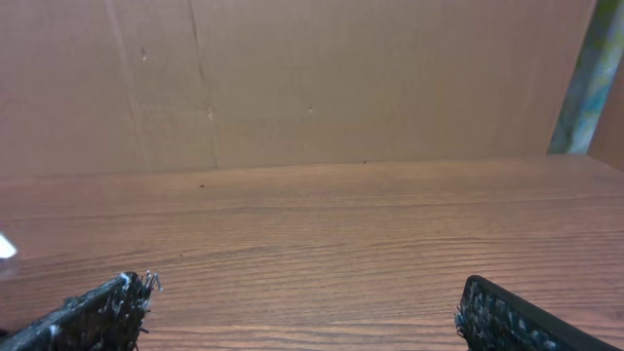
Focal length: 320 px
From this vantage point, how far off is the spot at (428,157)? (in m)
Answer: 0.635 m
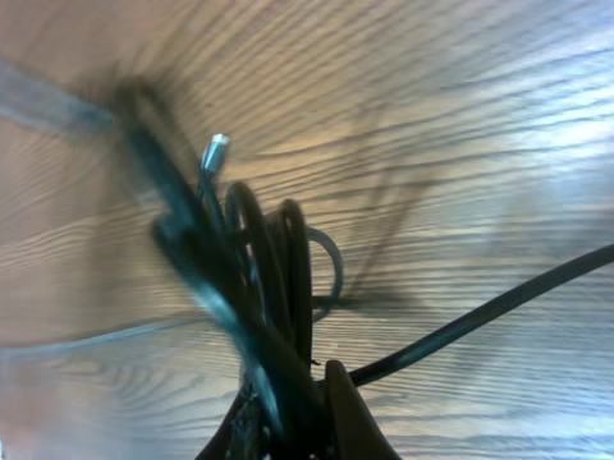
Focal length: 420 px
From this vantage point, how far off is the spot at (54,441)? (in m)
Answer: 0.596 m
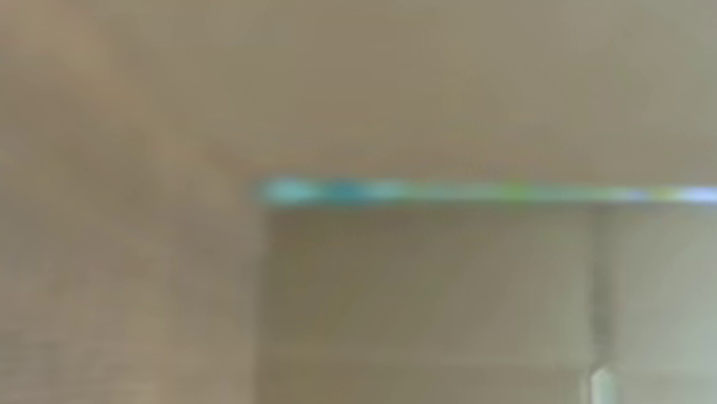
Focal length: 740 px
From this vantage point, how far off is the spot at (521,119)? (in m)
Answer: 0.755 m
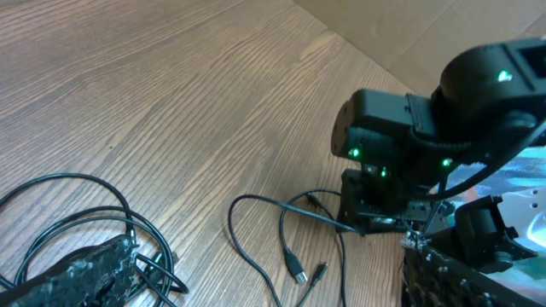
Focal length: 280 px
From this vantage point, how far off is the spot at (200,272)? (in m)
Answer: 0.327 m
